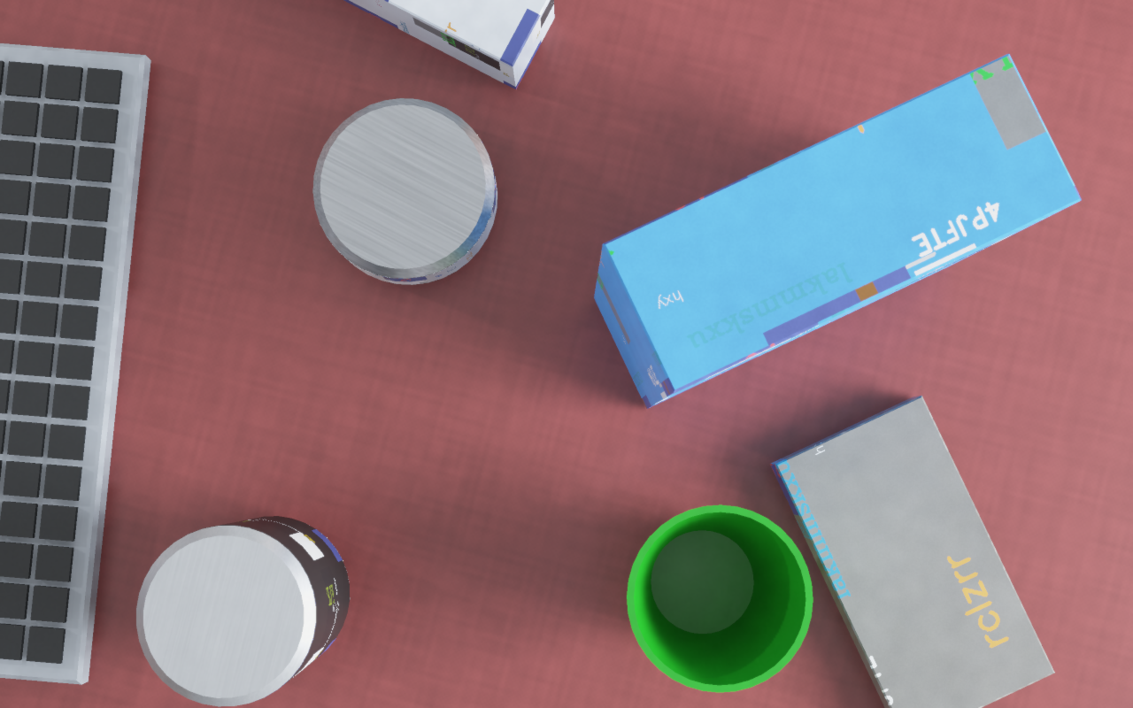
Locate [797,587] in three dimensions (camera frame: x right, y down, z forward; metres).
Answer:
(0.099, 0.100, 0.674)

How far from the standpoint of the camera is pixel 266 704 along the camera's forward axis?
74.9 cm

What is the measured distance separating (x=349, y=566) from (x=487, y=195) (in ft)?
0.623

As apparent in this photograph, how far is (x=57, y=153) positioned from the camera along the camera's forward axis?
2.459ft

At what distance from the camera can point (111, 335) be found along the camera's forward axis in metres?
0.747

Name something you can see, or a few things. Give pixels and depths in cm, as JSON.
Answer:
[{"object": "box", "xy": [912, 563], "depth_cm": 73.3}]

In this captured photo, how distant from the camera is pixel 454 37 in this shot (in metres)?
0.725

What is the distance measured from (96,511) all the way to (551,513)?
0.215 metres

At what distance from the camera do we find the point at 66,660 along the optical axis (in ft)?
2.417

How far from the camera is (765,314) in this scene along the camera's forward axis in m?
0.565

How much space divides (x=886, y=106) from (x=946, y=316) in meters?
0.107

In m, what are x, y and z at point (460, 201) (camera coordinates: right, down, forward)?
(-0.049, -0.071, 0.730)

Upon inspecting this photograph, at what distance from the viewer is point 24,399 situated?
742 mm

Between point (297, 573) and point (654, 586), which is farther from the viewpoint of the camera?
point (654, 586)

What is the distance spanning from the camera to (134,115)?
754 millimetres

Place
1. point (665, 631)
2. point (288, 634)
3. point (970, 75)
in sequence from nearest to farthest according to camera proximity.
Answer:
point (970, 75) < point (288, 634) < point (665, 631)

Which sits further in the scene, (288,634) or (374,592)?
(374,592)

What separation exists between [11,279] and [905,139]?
16.78 inches
